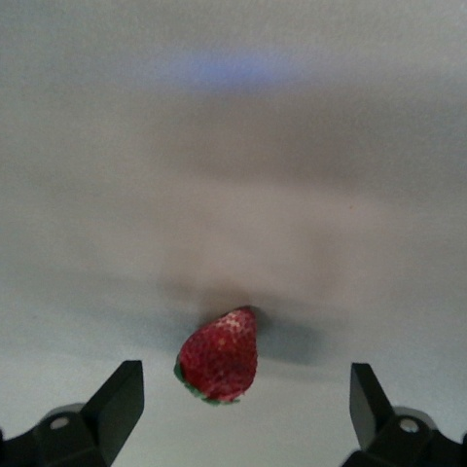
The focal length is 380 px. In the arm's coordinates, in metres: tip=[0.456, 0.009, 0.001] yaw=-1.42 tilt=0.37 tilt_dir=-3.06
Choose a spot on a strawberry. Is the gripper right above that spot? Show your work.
Strawberry: pixel (217, 359)
Spot straight below the gripper: (251, 359)
Gap right in the picture ≈ -0.011 m
Gap up in the picture ≈ 0.023 m
Picture right, in the arm's axes = (cos(yaw), sin(yaw)) = (cos(-1.42), sin(-1.42)) = (0.150, -0.989)
Picture up, in the arm's axes = (-sin(yaw), cos(yaw)) = (0.989, 0.150)
Move = gap right × picture right + gap up × picture up = -0.011 × (0.150, -0.989) + 0.023 × (0.989, 0.150) = (0.021, 0.014) m
New position = tip + move = (0.456, 0.009) + (0.021, 0.014) = (0.477, 0.023) m
Distance to move = √(0.021² + 0.014²) = 0.025 m
Lined up (within 0.02 m)? 0.025 ≥ 0.02, so no
